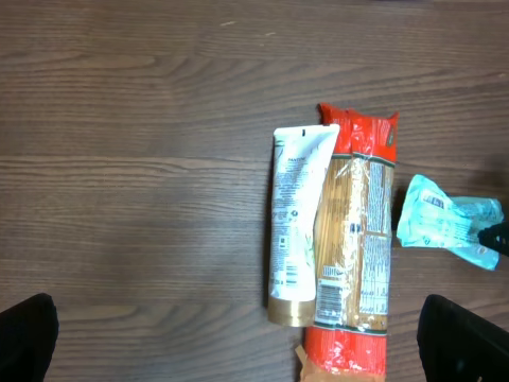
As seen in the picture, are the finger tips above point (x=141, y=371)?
yes

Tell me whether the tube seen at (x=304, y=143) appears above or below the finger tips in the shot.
above

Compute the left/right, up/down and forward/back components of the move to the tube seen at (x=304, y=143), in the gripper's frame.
right by 0.078 meters, down by 0.045 meters, forward by 0.287 meters

